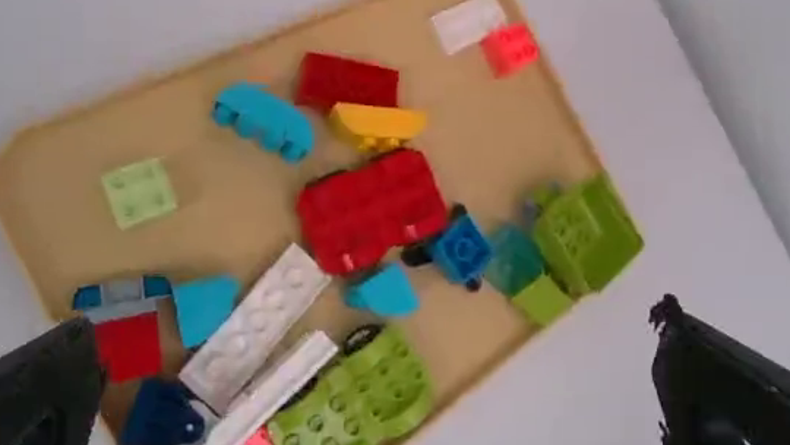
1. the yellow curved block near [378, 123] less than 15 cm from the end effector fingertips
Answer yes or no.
No.
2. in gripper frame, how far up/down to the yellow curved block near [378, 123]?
Down by 7.8 cm.
